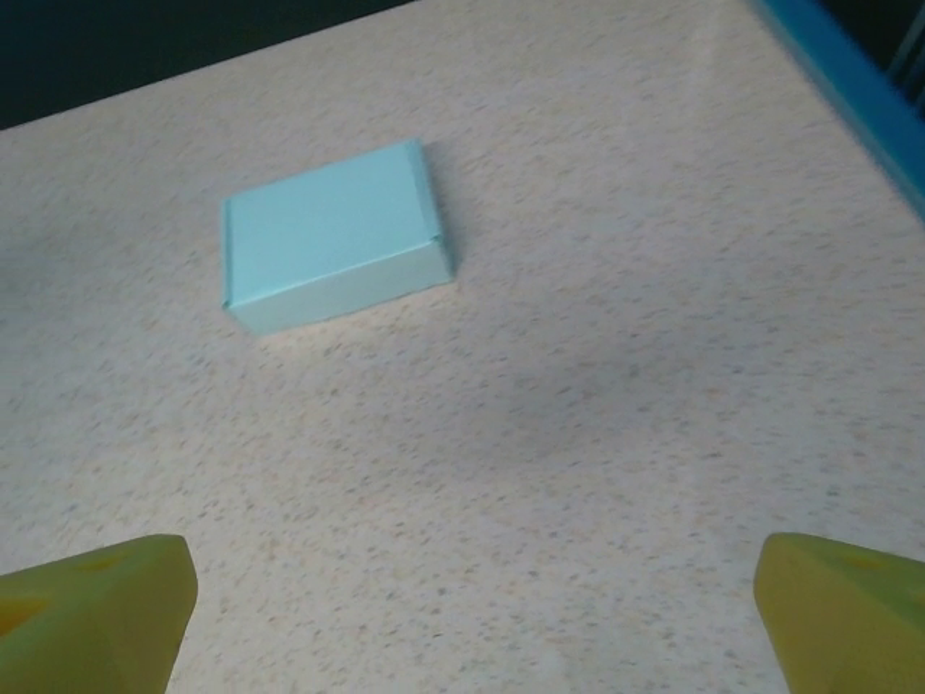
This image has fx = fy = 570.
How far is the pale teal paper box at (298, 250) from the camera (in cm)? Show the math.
True size ≈ 15.0 cm
Edge pixels: (225, 273), (435, 209)
Size in pixels = √((435 - 225)² + (273 - 209)²) = 220 px
Depth = focal length · true size / size in pixels = 570 · 15.0 / 220 = 38.9 cm
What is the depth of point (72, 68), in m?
0.560
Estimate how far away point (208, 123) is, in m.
0.534
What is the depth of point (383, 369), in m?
0.375
